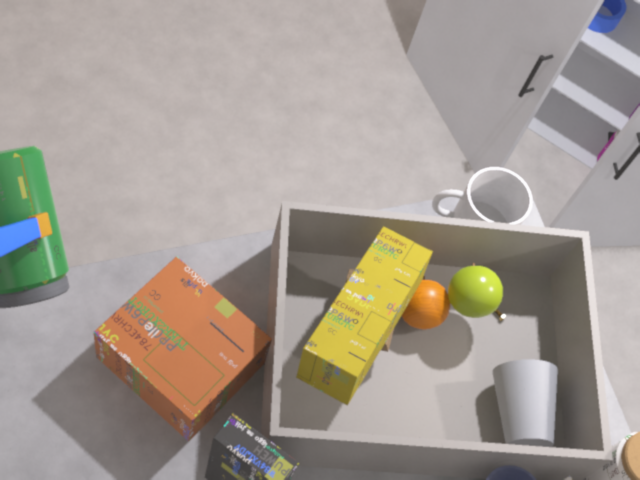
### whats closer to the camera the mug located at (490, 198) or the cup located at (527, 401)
the cup

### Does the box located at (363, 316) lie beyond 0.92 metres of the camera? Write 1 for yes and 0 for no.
1

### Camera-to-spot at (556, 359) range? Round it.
1.4 metres

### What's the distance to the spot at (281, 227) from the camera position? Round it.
1.3 metres

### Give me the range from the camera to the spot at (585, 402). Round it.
1.3 metres

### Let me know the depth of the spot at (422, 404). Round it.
1.3 metres

